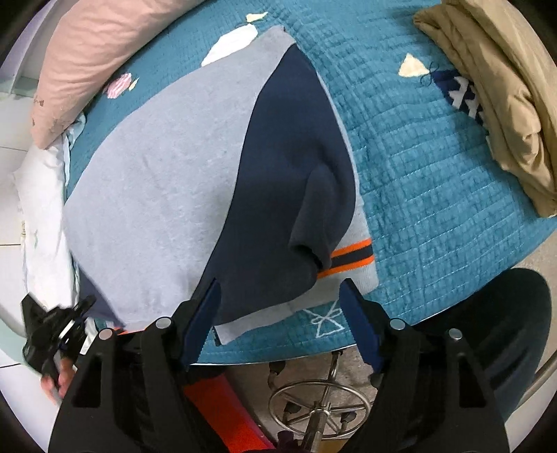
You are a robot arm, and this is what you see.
The distance from the camera to pixel <237, 83> is 0.18 metres.
The distance from the camera to the teal quilt located at <435, 181> is 0.13 metres.
The distance from the camera to pixel <170, 219> is 0.21 metres.
The distance from the camera to pixel <150, 220> is 0.21 metres.
